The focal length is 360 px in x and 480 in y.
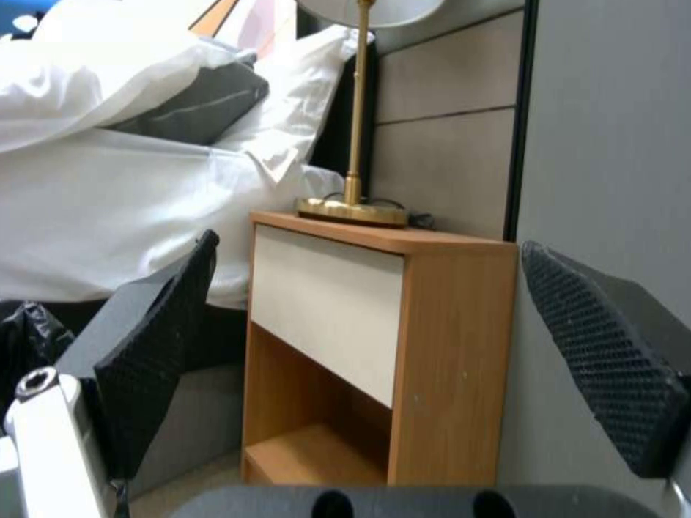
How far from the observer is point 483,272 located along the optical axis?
0.502 metres

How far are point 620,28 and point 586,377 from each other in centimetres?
55.3

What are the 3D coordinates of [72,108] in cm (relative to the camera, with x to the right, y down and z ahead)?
(-38.0, -15.8, 49.2)

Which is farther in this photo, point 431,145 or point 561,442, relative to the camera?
point 431,145

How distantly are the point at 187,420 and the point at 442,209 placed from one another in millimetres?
578

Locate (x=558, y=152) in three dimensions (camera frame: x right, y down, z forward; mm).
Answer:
(319, -120, 534)

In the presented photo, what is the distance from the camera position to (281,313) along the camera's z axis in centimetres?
58.0

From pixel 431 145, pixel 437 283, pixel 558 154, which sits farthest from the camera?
pixel 431 145

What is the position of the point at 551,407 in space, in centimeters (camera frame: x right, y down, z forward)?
(31.2, 16.9, 53.9)

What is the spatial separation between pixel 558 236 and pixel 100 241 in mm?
688

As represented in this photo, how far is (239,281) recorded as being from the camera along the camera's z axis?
2.160 ft

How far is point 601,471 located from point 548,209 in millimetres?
286

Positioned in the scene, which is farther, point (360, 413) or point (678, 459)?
point (360, 413)

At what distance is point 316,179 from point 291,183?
0.254ft

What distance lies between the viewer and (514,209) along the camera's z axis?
1.914ft

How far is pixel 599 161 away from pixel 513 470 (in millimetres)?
380

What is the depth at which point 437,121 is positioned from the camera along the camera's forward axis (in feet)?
2.281

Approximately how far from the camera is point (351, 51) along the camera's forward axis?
802mm

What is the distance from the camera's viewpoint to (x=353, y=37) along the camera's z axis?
795mm

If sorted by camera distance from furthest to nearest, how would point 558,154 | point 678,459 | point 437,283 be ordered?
point 558,154, point 437,283, point 678,459

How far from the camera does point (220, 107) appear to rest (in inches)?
28.46

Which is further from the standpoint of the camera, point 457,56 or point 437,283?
point 457,56

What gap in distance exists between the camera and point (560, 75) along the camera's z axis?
53.0 centimetres
